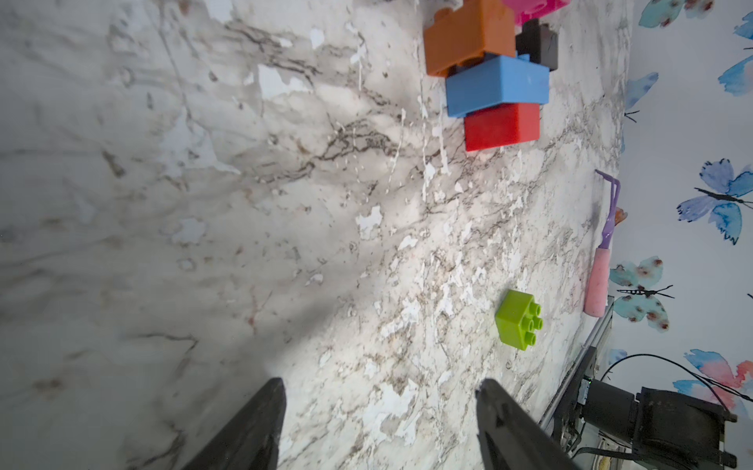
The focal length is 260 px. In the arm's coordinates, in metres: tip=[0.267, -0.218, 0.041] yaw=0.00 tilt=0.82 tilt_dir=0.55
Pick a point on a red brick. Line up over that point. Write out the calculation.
Red brick: pixel (501, 126)
Where the gripper would land: (336, 357)
Gap right in the picture ≈ 0.089 m
Gap up in the picture ≈ 0.105 m
Picture right, in the arm's axes = (cos(yaw), sin(yaw)) = (cos(0.00), sin(0.00)) = (1.000, 0.000)
Picture up, in the arm's axes = (-sin(yaw), cos(yaw)) = (0.000, 1.000)
Move = gap right × picture right + gap up × picture up = 0.089 × (1.000, 0.000) + 0.105 × (0.000, 1.000) = (0.089, 0.105) m
New position = tip + move = (0.267, -0.218) + (0.089, 0.105) = (0.356, -0.113) m
Length of the move = √(0.089² + 0.105²) = 0.138 m
Lined up before moving (within 0.02 m)? 0.138 ≥ 0.02, so no
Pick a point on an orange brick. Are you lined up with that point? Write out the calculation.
Orange brick: pixel (464, 38)
Where the gripper would land: (336, 357)
Gap right in the picture ≈ 0.050 m
Gap up in the picture ≈ 0.132 m
Picture right, in the arm's axes = (cos(yaw), sin(yaw)) = (cos(0.00), sin(0.00)) = (1.000, 0.000)
Picture up, in the arm's axes = (-sin(yaw), cos(yaw)) = (0.000, 1.000)
Move = gap right × picture right + gap up × picture up = 0.050 × (1.000, 0.000) + 0.132 × (0.000, 1.000) = (0.050, 0.132) m
New position = tip + move = (0.267, -0.218) + (0.050, 0.132) = (0.317, -0.086) m
Length of the move = √(0.050² + 0.132²) = 0.141 m
Lined up (within 0.02 m)? 0.141 ≥ 0.02, so no
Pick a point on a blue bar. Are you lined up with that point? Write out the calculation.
Blue bar: pixel (495, 85)
Where the gripper would land: (336, 357)
Gap right in the picture ≈ 0.069 m
Gap up in the picture ≈ 0.118 m
Picture right, in the arm's axes = (cos(yaw), sin(yaw)) = (cos(0.00), sin(0.00)) = (1.000, 0.000)
Picture up, in the arm's axes = (-sin(yaw), cos(yaw)) = (0.000, 1.000)
Move = gap right × picture right + gap up × picture up = 0.069 × (1.000, 0.000) + 0.118 × (0.000, 1.000) = (0.069, 0.118) m
New position = tip + move = (0.267, -0.218) + (0.069, 0.118) = (0.336, -0.100) m
Length of the move = √(0.069² + 0.118²) = 0.137 m
Lined up (within 0.02 m)? 0.137 ≥ 0.02, so no
